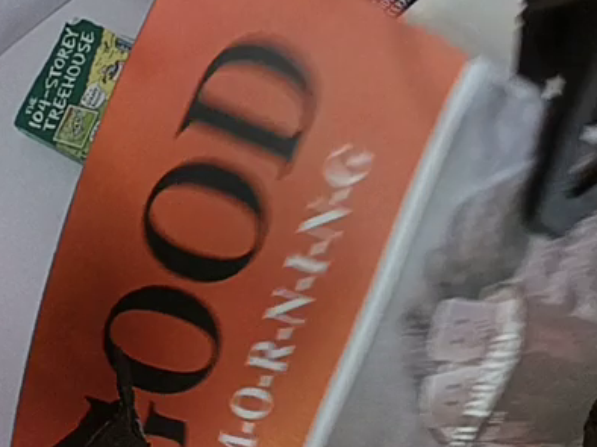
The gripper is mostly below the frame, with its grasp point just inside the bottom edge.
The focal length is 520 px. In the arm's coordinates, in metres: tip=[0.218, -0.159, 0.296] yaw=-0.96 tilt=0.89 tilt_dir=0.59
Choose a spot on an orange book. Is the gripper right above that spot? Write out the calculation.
Orange book: pixel (368, 362)
Where the gripper would land: (366, 422)
Offset right in the picture ≈ 0.001 m
Offset up in the picture ≈ 0.021 m
Picture right, in the arm's axes = (cos(yaw), sin(yaw)) = (cos(-0.96), sin(-0.96)) = (0.574, -0.819)
Picture up, in the arm's axes = (-sin(yaw), cos(yaw)) = (0.819, 0.574)
Move = offset right * picture right + offset up * picture up = 0.001 * (0.574, -0.819) + 0.021 * (0.819, 0.574) = (0.018, 0.011) m
Target = tip + move = (0.218, -0.159) + (0.018, 0.011) = (0.236, -0.148) m
Distance to move = sqrt(0.018^2 + 0.011^2) = 0.021 m
Lined up (within 0.02 m)? 0.021 >= 0.02, so no
